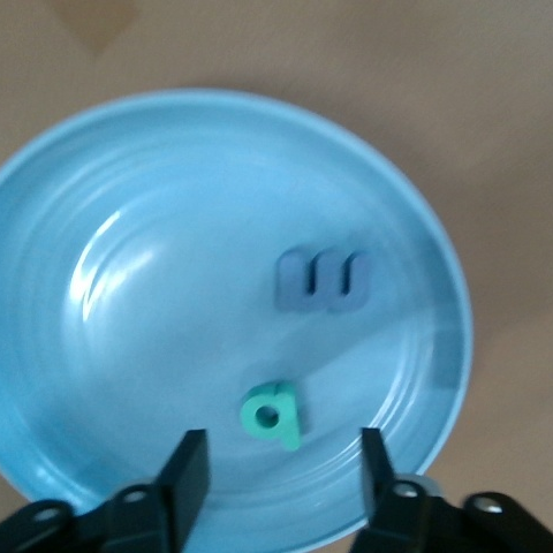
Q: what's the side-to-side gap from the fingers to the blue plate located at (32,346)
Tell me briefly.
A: Around 10.1 cm left.
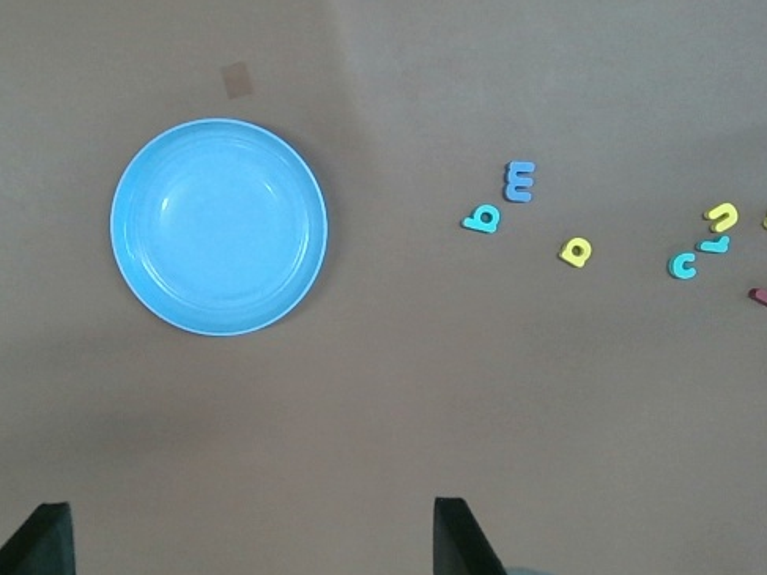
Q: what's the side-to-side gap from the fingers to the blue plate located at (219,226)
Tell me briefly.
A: Around 6.1 cm left.
